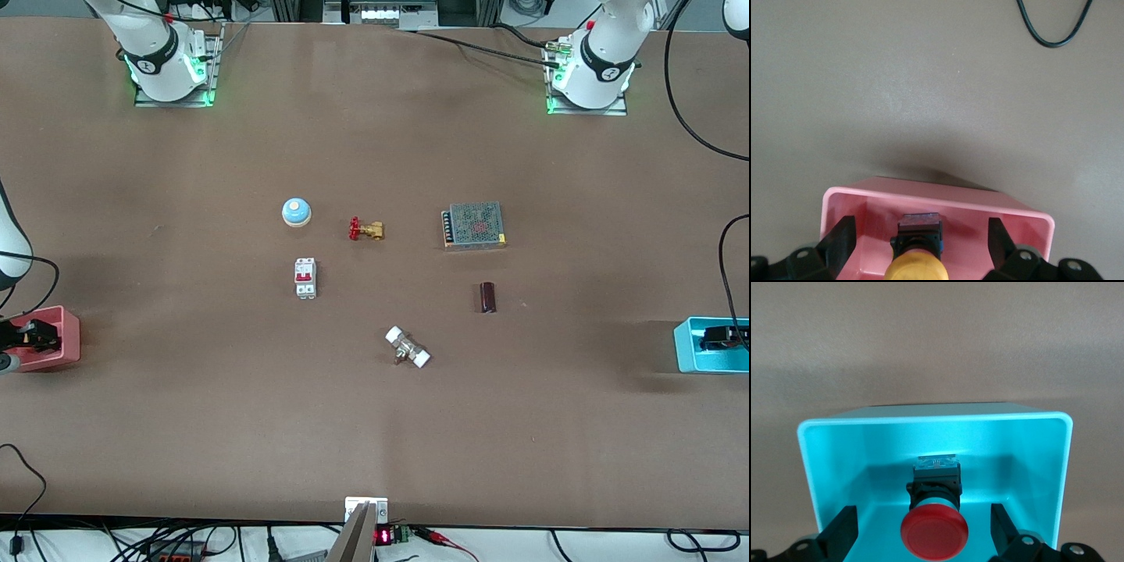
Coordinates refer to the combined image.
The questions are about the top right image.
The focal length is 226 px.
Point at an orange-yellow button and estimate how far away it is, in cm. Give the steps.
Location: (915, 265)
Endpoints: (889, 264), (943, 264)
Span in pixels = 943 − 889 = 54 px
Actual span ≈ 3.2 cm
Depth = focal length × actual span ÷ span in pixels = 226 × 3.2 ÷ 54 = 13.4 cm
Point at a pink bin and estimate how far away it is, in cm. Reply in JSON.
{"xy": [943, 201], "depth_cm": 14.4}
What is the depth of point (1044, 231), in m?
0.146
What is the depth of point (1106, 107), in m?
0.210
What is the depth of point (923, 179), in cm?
21.1
